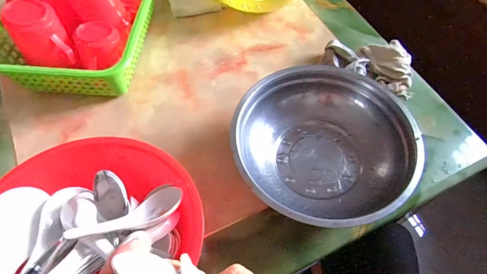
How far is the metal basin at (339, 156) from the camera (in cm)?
45.2
